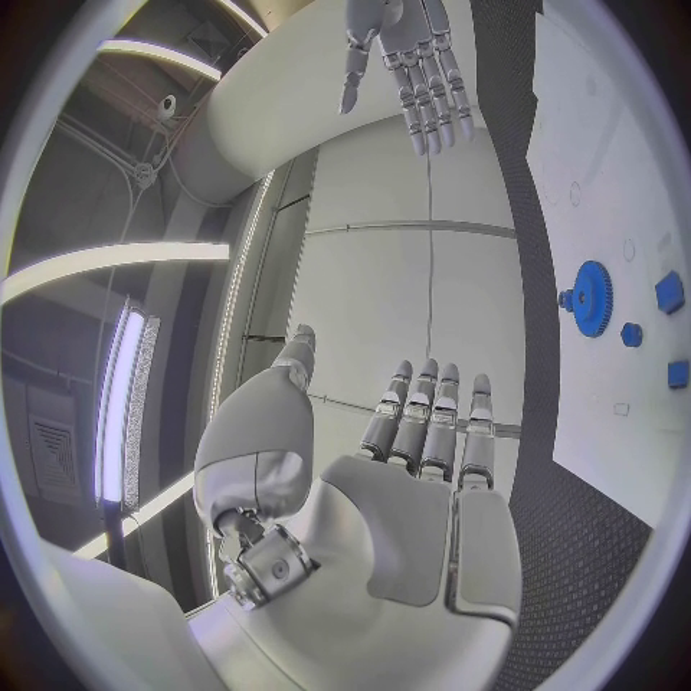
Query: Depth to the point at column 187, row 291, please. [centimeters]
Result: 131.9cm
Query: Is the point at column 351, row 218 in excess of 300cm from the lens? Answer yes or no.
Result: no
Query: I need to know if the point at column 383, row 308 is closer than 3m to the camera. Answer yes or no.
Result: yes
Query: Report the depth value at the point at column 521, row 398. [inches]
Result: 30.1in
